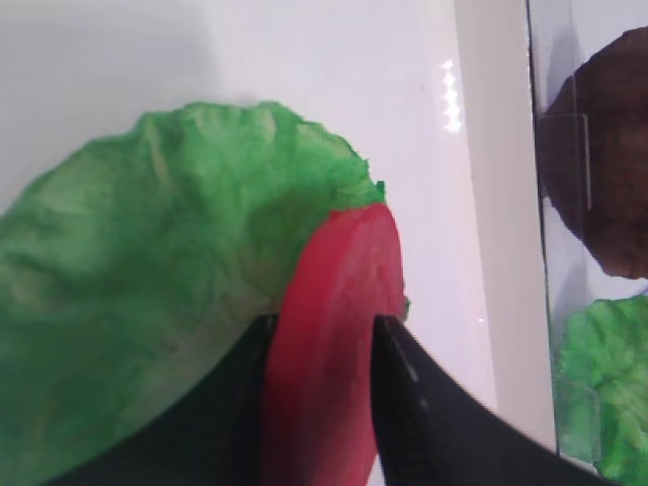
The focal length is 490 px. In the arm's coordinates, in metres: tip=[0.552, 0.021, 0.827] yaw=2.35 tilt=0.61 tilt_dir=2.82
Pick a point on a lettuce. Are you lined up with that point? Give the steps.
Lettuce: at (145, 250)
Spot straight below the gripper: (329, 334)
Error right in the picture ≈ -0.039 m
Error up in the picture ≈ 0.023 m
Picture right, in the arm's axes = (cos(yaw), sin(yaw)) = (cos(2.35), sin(2.35)) = (-0.703, 0.711)
Picture up, in the arm's axes = (-sin(yaw), cos(yaw)) = (-0.711, -0.703)
Move = error right × picture right + error up × picture up = -0.039 × (-0.703, 0.711) + 0.023 × (-0.711, -0.703) = (0.011, -0.044) m
Goal = tip + move = (0.552, 0.021) + (0.011, -0.044) = (0.563, -0.023) m
Length of the move = √(0.011² + (-0.044)²) = 0.045 m
Lined up (within 0.02 m)? 0.045 ≥ 0.02, so no
